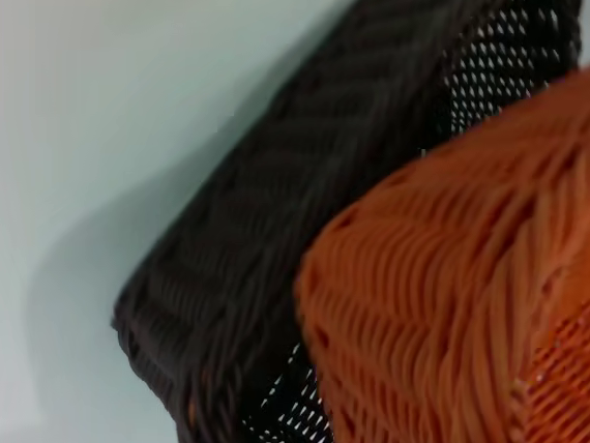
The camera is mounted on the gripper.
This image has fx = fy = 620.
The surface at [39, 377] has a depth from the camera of 25.4 cm.
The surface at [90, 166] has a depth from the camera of 24.2 cm.
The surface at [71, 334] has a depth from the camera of 25.9 cm.
